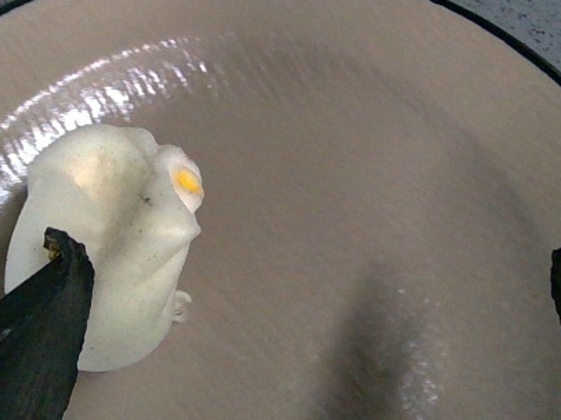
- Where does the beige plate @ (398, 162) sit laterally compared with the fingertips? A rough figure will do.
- Something like 3 centimetres to the right.
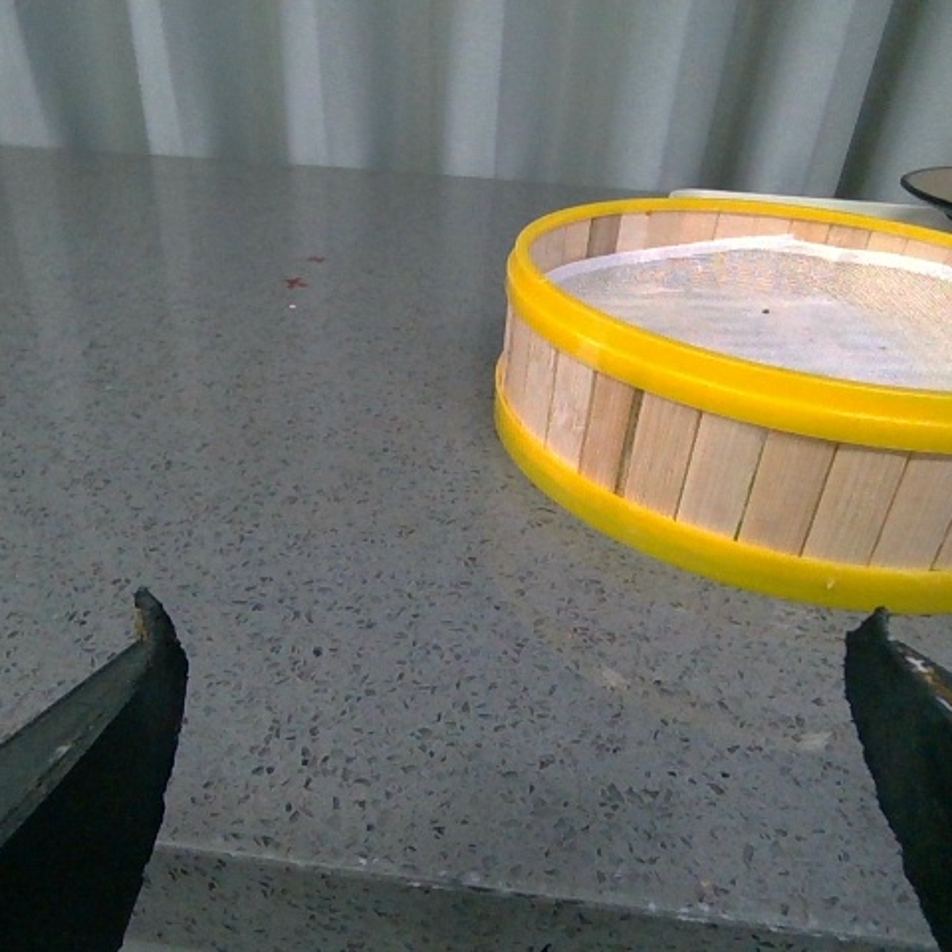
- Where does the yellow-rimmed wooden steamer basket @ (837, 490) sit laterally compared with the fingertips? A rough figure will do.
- Something like 10 centimetres to the right.
